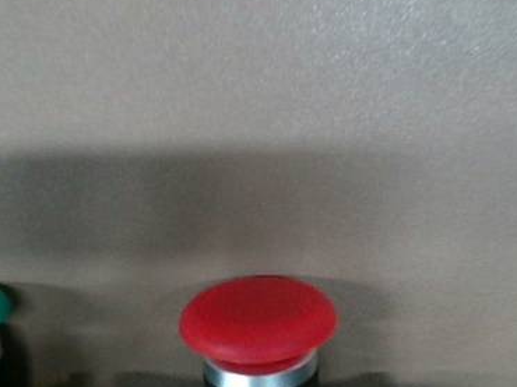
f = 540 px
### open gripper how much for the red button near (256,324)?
3.8cm.

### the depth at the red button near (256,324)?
13.1cm.

